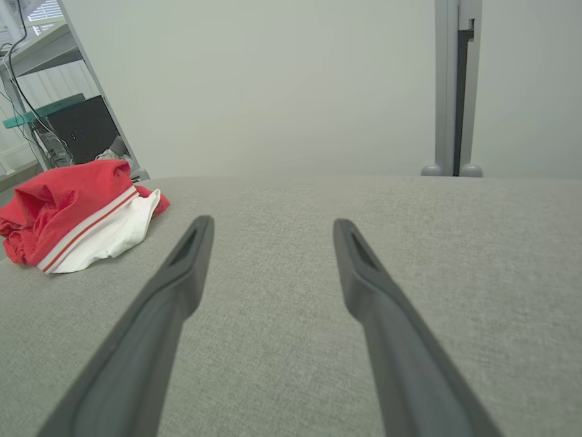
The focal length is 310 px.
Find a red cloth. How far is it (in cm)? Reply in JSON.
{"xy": [55, 201], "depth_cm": 36.5}
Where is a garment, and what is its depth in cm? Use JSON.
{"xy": [75, 219], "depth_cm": 37.3}
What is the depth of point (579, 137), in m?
0.48
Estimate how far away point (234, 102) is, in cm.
77.4
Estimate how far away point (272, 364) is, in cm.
19.6
